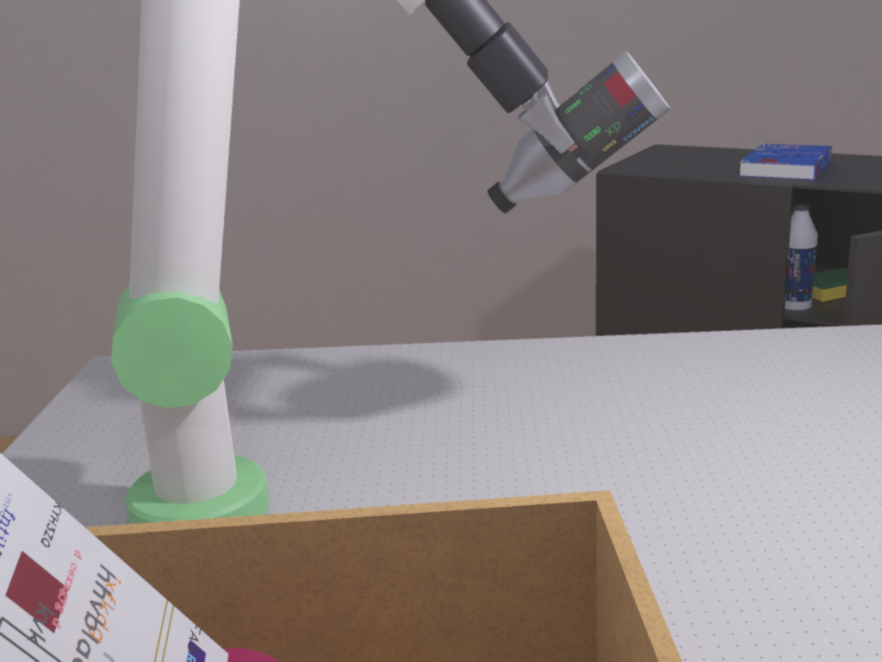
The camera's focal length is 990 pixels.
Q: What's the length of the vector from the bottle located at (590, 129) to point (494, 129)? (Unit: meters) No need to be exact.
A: 2.30 m.
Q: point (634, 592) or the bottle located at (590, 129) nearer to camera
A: Point (634, 592).
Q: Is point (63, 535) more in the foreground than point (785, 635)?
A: Yes.
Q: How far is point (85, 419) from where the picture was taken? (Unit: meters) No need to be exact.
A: 1.22 m.
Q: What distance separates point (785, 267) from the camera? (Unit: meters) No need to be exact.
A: 1.73 m.
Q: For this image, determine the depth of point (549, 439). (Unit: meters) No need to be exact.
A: 1.10 m.
